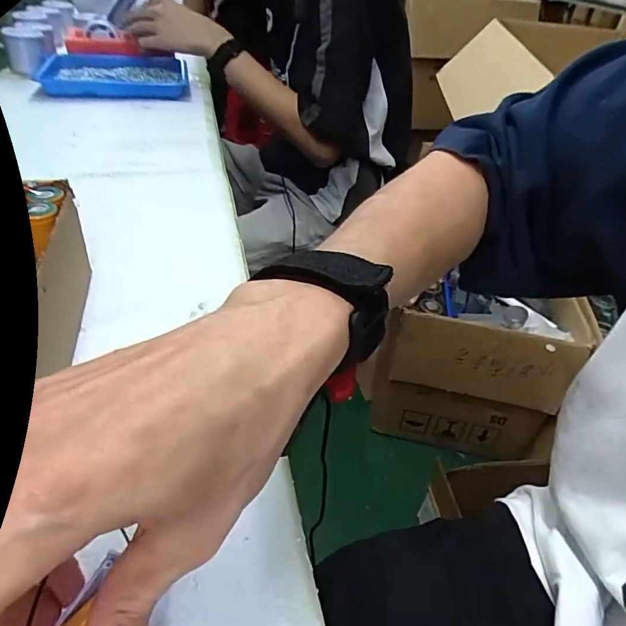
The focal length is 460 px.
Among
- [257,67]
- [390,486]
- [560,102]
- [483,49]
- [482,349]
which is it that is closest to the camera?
[560,102]

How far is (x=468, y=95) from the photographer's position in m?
1.360

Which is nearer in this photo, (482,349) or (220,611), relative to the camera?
(220,611)

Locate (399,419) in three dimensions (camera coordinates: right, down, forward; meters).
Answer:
(0.215, 0.266, 1.152)

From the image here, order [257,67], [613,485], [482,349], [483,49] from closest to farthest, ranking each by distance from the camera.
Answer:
[613,485], [257,67], [482,349], [483,49]

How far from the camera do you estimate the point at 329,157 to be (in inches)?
30.69

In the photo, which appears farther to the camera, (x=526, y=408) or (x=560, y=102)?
(x=526, y=408)

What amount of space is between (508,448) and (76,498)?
47.05 inches

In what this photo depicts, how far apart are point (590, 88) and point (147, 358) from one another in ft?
0.852

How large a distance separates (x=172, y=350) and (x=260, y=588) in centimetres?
11.7

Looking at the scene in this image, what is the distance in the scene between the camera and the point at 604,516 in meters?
0.301

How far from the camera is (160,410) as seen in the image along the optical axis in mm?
130

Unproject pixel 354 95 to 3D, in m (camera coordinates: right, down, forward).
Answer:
(0.071, -0.374, 0.795)

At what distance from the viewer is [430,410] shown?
1.114m

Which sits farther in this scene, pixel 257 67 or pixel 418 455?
pixel 418 455

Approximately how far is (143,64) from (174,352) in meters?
0.834

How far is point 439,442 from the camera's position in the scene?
3.876 feet

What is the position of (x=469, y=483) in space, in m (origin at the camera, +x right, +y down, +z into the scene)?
(0.278, 0.302, 0.820)

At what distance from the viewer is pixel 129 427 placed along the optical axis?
0.126 metres

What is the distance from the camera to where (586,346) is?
2.952 feet

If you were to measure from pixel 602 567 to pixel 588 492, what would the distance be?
46 mm

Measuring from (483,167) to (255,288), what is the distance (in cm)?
17.4

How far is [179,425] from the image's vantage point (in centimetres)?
13.0
